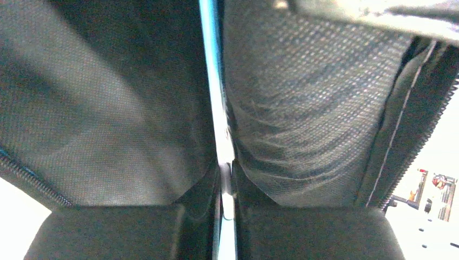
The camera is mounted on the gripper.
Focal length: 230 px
### Fingertips to the zipper near column 24, row 174: how far (mm)? Leave out the unit.
109

